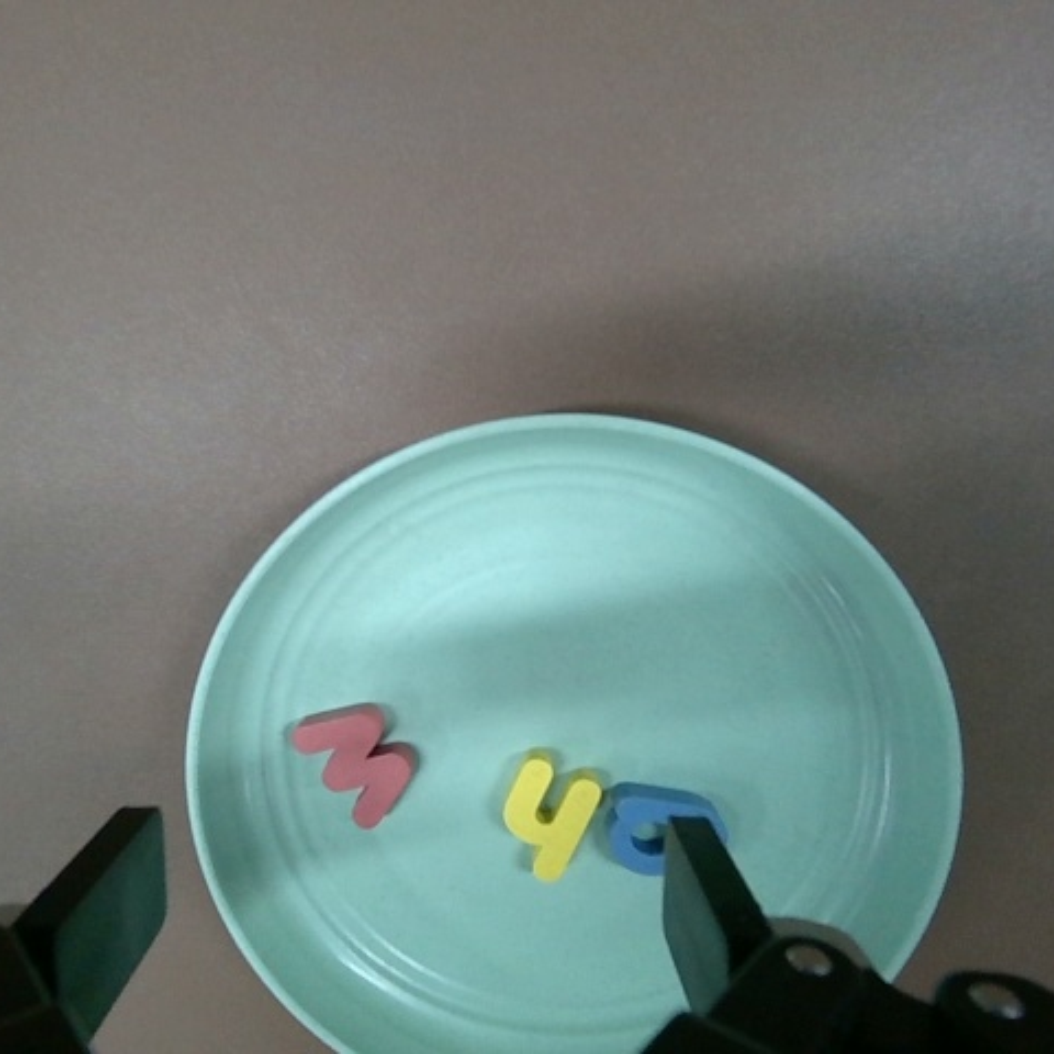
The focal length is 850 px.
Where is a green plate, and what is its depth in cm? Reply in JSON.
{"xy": [749, 593], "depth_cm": 22.7}
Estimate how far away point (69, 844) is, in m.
0.262
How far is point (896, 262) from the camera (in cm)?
21.7
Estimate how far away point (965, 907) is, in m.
0.247
